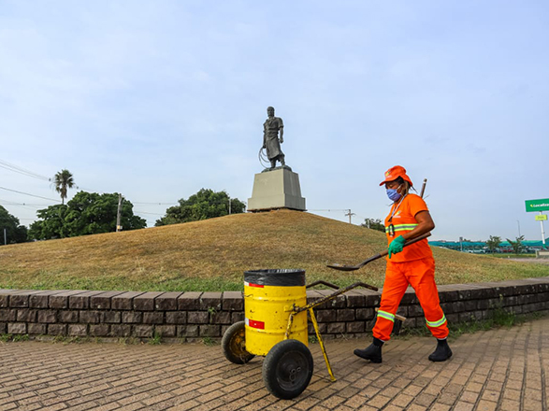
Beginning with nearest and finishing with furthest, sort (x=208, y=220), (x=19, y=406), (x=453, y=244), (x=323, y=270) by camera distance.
(x=19, y=406) < (x=323, y=270) < (x=208, y=220) < (x=453, y=244)

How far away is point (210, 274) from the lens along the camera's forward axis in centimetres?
625

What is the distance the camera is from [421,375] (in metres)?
2.88

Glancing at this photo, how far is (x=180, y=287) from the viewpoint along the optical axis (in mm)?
5117

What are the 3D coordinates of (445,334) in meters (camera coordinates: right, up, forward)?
(1.64, -1.25, 3.24)

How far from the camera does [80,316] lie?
12.8 ft

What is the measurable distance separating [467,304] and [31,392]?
4.91 metres

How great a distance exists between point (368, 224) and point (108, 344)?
6132 cm

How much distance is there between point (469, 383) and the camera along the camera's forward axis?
8.89 feet

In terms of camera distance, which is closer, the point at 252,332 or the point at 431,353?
the point at 252,332

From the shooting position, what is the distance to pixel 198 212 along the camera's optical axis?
149 feet

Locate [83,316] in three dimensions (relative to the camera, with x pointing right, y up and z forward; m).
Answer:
(-2.25, -1.31, 3.91)

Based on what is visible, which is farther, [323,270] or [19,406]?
[323,270]

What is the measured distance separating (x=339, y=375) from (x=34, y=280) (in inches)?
210

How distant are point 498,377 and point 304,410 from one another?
1731 mm

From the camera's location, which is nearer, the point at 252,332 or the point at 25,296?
the point at 252,332

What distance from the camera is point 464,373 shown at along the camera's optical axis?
2928 millimetres

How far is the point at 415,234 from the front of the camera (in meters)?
3.09

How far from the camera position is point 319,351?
359 cm

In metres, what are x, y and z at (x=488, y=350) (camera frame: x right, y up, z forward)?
(2.26, -1.54, 3.57)

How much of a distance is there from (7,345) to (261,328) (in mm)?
3142

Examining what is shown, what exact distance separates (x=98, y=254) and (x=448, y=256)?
10148 millimetres

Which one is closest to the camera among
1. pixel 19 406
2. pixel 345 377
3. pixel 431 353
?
pixel 19 406
